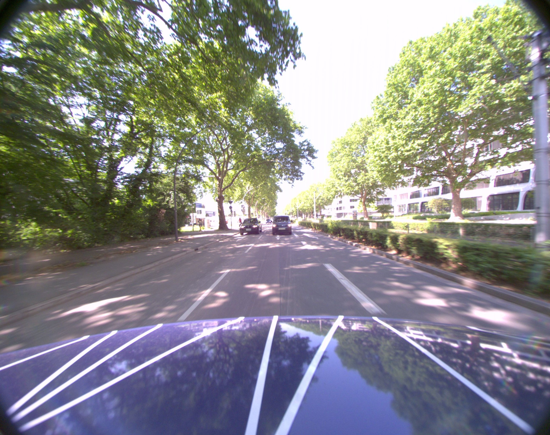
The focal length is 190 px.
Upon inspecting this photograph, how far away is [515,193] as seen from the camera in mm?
33165

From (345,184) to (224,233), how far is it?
3399 cm

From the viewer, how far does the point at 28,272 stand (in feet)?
21.3

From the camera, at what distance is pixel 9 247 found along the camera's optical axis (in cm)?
822

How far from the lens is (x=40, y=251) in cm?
872

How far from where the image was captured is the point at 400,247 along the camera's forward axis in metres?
7.18

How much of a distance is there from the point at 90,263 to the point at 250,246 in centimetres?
706

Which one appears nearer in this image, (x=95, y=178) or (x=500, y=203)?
(x=95, y=178)

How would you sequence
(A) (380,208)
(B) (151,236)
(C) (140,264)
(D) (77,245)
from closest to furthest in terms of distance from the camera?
1. (C) (140,264)
2. (D) (77,245)
3. (B) (151,236)
4. (A) (380,208)

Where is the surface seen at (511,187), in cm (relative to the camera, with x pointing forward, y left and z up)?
(3374, -4119, 570)

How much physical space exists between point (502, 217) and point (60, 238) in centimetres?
4053

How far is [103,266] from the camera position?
710 cm

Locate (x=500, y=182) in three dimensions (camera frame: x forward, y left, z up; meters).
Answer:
(35.67, -41.49, 6.88)

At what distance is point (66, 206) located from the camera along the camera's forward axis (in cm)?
1173

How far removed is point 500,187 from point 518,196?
11.2 feet

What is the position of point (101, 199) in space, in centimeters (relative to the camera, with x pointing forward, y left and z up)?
(1125, 1014, 118)

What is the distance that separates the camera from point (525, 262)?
11.9ft

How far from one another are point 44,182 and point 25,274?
16.6 ft

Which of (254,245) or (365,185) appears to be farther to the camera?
(365,185)

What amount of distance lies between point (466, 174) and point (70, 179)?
121ft

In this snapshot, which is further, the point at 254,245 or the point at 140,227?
the point at 140,227

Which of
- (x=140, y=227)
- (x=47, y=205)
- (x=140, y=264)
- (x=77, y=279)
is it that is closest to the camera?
(x=77, y=279)

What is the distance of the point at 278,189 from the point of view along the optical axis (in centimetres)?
5477
